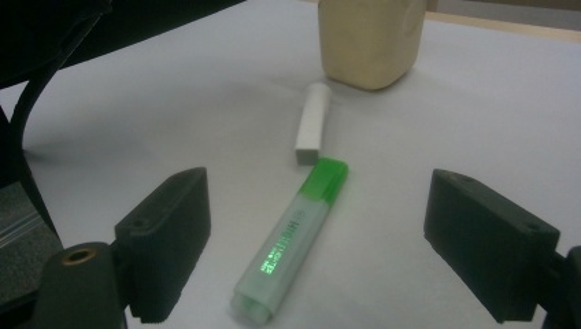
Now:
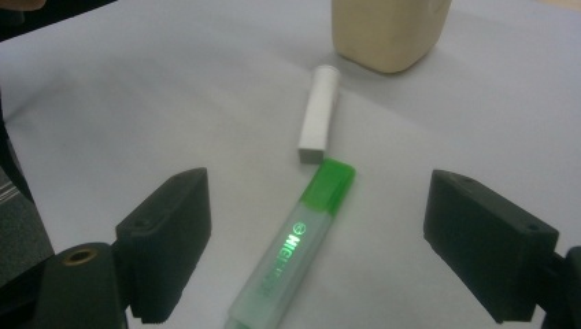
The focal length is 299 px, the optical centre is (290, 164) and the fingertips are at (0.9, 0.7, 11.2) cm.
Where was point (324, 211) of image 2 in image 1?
[321, 200]
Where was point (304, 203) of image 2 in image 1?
[302, 194]
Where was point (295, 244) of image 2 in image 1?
[295, 228]
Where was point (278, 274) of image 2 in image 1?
[281, 254]
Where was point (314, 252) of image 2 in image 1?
[313, 237]
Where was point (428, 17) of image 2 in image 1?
[402, 38]
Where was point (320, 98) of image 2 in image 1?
[313, 108]
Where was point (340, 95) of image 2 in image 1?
[331, 107]
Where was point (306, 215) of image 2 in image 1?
[304, 204]
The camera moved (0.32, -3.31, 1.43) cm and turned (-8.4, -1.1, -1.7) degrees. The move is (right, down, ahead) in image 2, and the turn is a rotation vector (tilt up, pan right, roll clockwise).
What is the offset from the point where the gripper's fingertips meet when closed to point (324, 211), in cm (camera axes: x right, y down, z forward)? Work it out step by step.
Same point in image 1: (321, 200)
Lens distortion: small
With the camera's turn undone = (321, 200) rotated by (8.4, 1.1, 1.7) degrees = (326, 157)
Disparity in y = 157 − 211 = -54 px
Pixels from centre = 157 − 164 = -7 px
Depth = (focal length × move down − pixels from centre × move ahead) ÷ disparity = (299 × (-3.31) − (-7) × 1.43) ÷ (-54) = (-989.69 − (-10.01)) ÷ (-54) = -979.68 ÷ (-54) = 18.1 cm
Right of the camera = (x − centre x) × depth ÷ focal length = (324 − 290) × 18.1 ÷ 299 = 2.1 cm
Down from the camera = (y − centre y) × depth ÷ focal length = (211 − 164) × 18.1 ÷ 299 = 2.8 cm
Offset = (right, down, depth) − fingertips = (2.1, 2.8, 18.1) − (0.9, 0.7, 11.2) = (1.2, 2.1, 6.9) cm
Between the fingers? no
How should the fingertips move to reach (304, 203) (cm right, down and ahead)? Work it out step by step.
Same point in image 1: (302, 194)
Lens distortion: small
With the camera's turn undone = (302, 194) rotated by (8.4, 1.1, 1.7) degrees = (307, 150)
Disparity in y = 150 − 203 = -53 px
Pixels from centre = 150 − 164 = -14 px
Depth = (focal length × move down − pixels from centre × move ahead) ÷ disparity = (299 × (-3.31) − (-14) × 1.43) ÷ (-53) = (-989.69 − (-20.02)) ÷ (-53) = -969.67 ÷ (-53) = 18.3 cm
Right of the camera = (x − centre x) × depth ÷ focal length = (304 − 290) × 18.3 ÷ 299 = 0.9 cm
Down from the camera = (y − centre y) × depth ÷ focal length = (203 − 164) × 18.3 ÷ 299 = 2.4 cm
Offset = (right, down, depth) − fingertips = (0.9, 2.4, 18.3) − (0.9, 0.7, 11.2) = (0.0, 1.7, 7.1) cm
Between the fingers? no
